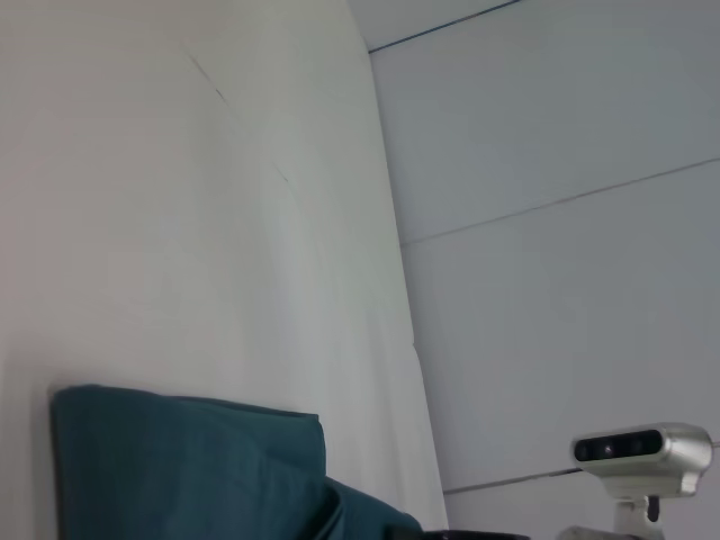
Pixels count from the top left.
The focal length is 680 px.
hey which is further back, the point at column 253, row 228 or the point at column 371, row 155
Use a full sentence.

Comparing how far the point at column 253, row 228 and the point at column 371, row 155 are from the camera, the farther is the point at column 371, row 155.

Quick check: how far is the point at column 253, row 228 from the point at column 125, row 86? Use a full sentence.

The point at column 253, row 228 and the point at column 125, row 86 sit about 5.8 in from each other.

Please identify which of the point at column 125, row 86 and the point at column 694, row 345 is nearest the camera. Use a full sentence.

In this photo, of the point at column 125, row 86 and the point at column 694, row 345, the one closer to the camera is the point at column 125, row 86.

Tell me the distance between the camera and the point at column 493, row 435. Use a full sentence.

From the viewpoint of this photo, the point at column 493, row 435 is 36.7 in away.

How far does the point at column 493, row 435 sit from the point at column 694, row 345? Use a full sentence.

The point at column 694, row 345 and the point at column 493, row 435 sit about 11.1 in from each other.

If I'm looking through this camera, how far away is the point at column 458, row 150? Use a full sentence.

As far as I can tell, the point at column 458, row 150 is 43.1 in from the camera.

